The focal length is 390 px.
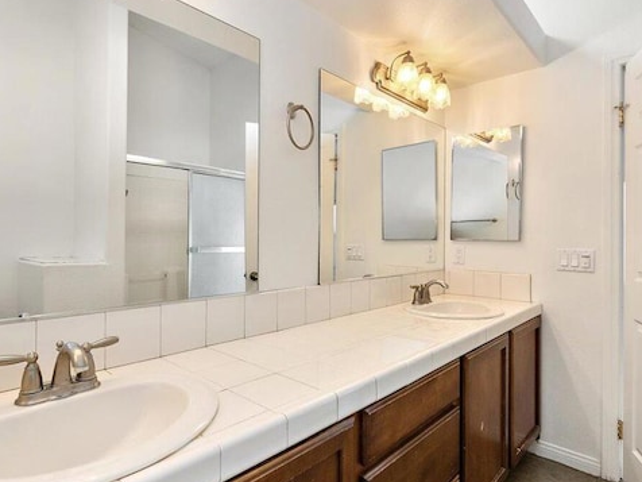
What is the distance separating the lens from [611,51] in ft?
6.53

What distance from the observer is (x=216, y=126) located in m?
1.31

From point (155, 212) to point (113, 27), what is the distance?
1.75 feet

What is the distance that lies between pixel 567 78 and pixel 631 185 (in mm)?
676

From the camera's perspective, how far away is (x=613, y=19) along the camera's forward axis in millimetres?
1987

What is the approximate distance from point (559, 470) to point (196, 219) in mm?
2198

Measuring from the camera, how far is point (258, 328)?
1383mm

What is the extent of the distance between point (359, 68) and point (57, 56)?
1301mm

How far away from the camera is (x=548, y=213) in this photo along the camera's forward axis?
217 centimetres

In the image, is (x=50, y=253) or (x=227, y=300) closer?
(x=50, y=253)

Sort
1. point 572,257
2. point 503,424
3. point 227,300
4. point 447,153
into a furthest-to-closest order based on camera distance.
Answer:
point 447,153, point 572,257, point 503,424, point 227,300

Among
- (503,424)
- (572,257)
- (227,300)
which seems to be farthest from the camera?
(572,257)

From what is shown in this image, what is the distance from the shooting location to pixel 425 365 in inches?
45.6

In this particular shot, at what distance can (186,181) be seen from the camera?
1.26 meters

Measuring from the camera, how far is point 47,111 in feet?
3.13

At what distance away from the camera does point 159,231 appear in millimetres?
1186

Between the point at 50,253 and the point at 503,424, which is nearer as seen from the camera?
the point at 50,253

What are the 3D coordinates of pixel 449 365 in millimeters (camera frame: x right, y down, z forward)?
(417, 407, 1300)

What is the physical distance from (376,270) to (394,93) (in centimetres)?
93

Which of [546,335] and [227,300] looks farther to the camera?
[546,335]

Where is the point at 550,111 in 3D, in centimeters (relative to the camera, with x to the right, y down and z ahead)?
(121, -69, 217)

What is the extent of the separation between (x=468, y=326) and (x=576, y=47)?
62.2 inches

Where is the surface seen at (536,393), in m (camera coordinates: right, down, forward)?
(1.14, 0.82, 2.14)
